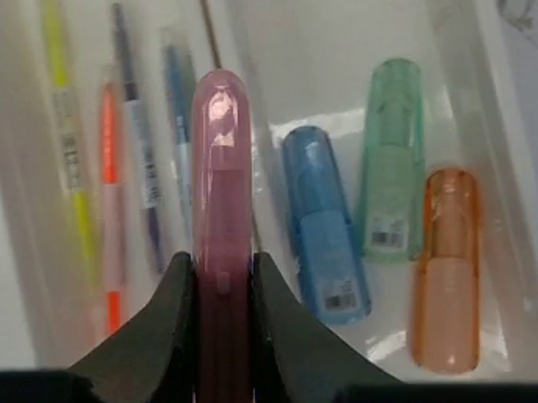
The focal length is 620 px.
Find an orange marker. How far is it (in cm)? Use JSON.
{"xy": [444, 342], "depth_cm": 25.9}
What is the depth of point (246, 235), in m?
0.126
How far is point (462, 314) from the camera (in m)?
0.257
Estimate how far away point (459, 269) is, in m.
0.256
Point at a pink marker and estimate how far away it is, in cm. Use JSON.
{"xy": [222, 121], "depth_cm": 12.7}
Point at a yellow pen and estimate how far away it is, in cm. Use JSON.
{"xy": [66, 102], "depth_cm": 28.4}
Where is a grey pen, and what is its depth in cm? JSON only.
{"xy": [135, 108], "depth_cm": 27.8}
